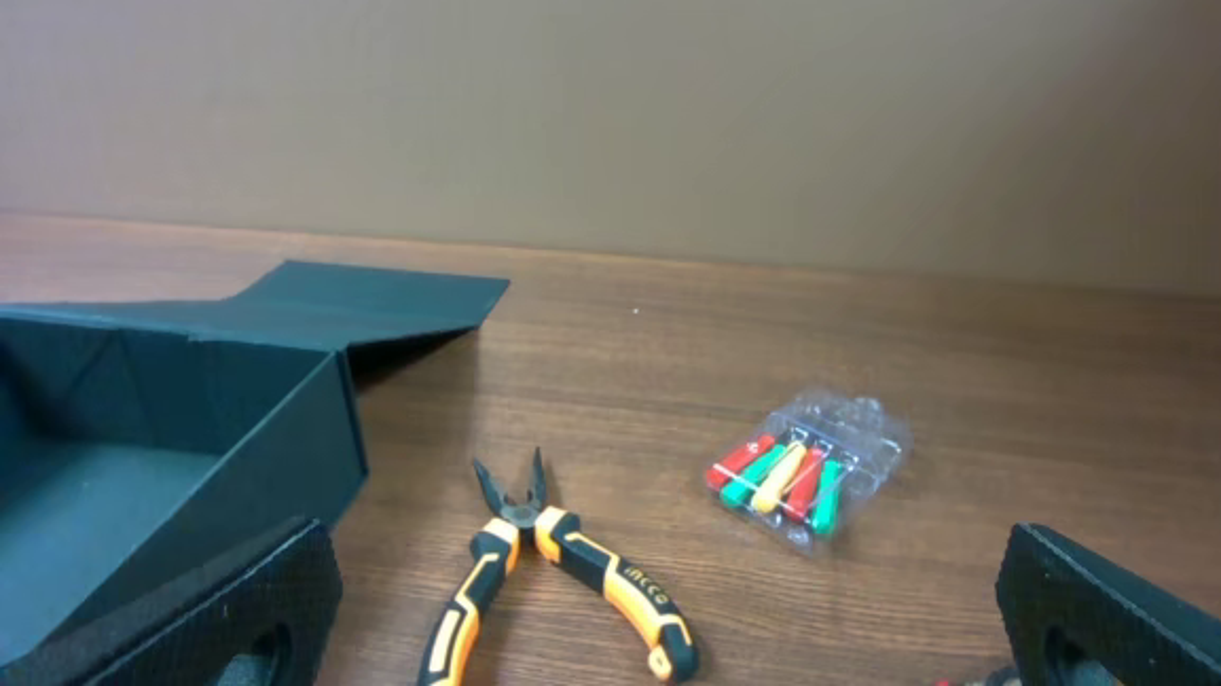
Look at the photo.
Suppose someone mistakenly exchanged the positions of the screwdriver pack at (796, 477) and the pliers at (530, 524). Would the screwdriver pack at (796, 477) end up on the left or right of the pliers at (530, 524) from this camera's view?
Left.
Would pulling the pliers at (530, 524) toward the screwdriver pack at (796, 477) mean dragging it to the right in the image?
Yes.
